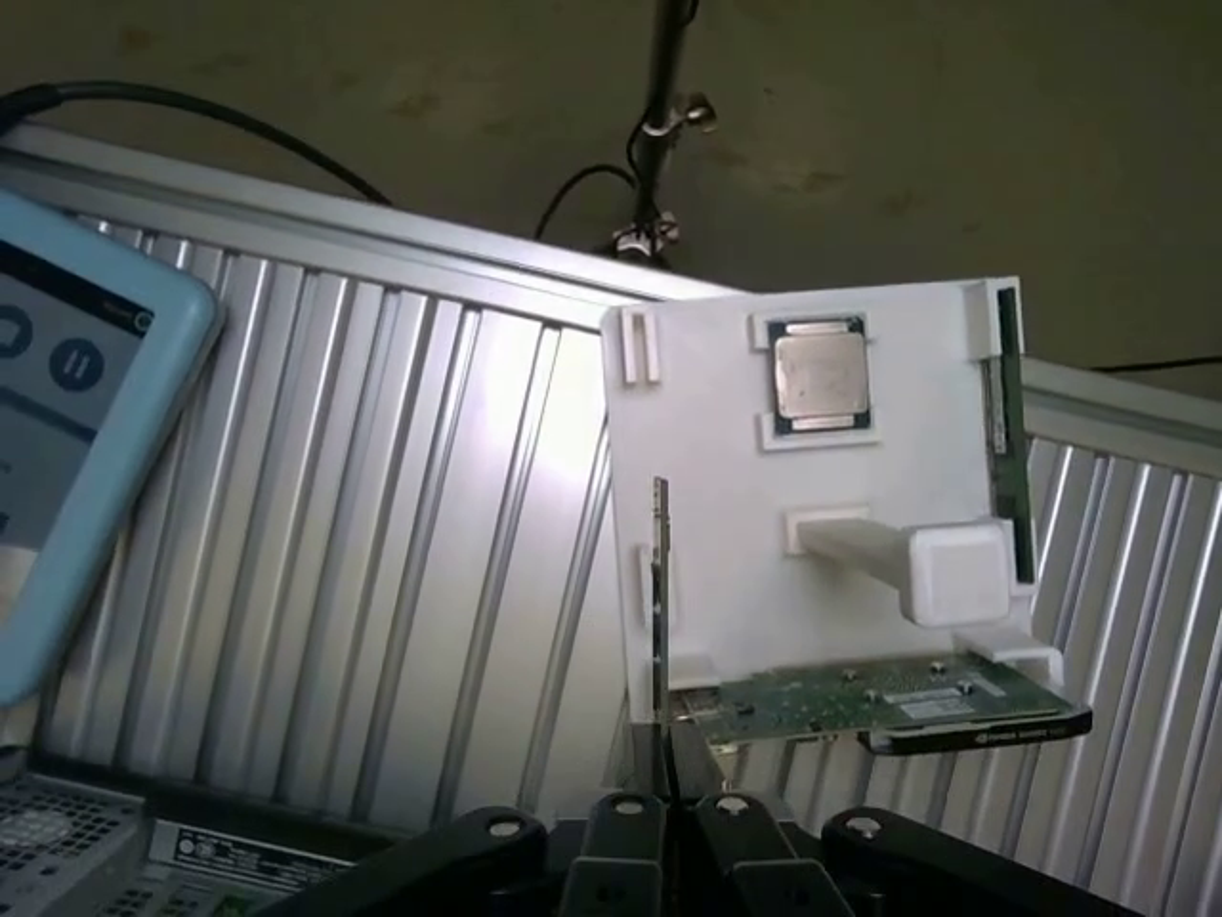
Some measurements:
In the camera view, does sliding the tablet toward the processor chip seen at [821, 371] mean moving it right or left? Answer: right
Would you need to subtract from the tablet's x-coordinate to reach the centre's x? Answer: no
To push the processor chip seen at [821, 371] off the farther of the photo's left and right edges, which side of it do I poke, right or left? Answer: right
